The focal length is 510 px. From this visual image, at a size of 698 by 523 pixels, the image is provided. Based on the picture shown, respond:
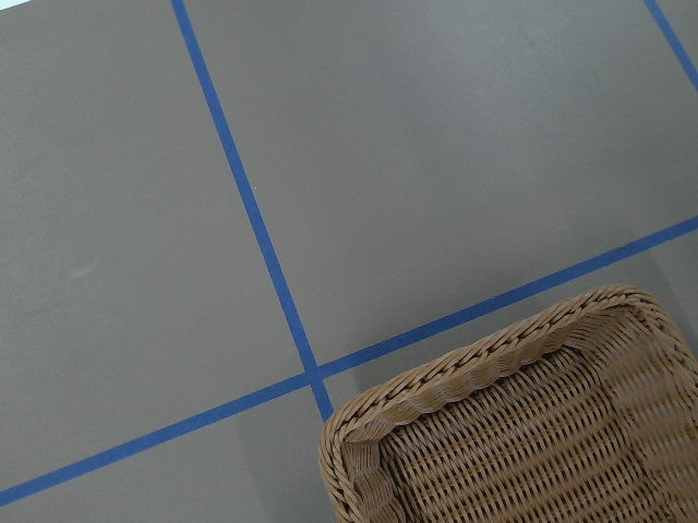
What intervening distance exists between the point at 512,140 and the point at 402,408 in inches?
9.67

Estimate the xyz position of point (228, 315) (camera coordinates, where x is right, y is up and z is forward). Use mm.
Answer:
(-95, -41, 398)

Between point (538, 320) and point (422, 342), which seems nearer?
point (538, 320)

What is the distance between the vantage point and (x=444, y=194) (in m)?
0.420

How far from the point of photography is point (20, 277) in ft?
1.323

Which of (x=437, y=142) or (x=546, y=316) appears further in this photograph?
(x=437, y=142)

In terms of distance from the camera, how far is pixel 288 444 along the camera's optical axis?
0.379m

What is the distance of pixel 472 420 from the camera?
361 mm

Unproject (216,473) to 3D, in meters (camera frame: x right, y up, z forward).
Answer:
(-0.098, -0.155, 0.374)

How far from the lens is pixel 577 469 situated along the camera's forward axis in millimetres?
354

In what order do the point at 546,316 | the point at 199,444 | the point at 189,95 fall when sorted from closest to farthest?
1. the point at 546,316
2. the point at 199,444
3. the point at 189,95

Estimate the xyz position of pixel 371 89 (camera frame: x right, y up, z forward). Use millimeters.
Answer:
(19, 151, 439)

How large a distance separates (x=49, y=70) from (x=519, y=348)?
45.0cm

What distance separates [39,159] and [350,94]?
0.268 m

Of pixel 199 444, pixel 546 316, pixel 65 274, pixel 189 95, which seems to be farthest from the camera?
pixel 189 95

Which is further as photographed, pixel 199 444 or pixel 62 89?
pixel 62 89

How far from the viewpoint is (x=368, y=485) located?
0.330 meters

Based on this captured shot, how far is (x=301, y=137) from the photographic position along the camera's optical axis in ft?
1.409

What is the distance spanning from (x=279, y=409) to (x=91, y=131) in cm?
28.2

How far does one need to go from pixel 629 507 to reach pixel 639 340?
4.69 inches

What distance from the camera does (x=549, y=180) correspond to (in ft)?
1.387

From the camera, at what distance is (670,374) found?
1.067ft

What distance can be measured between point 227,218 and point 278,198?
4.5 centimetres
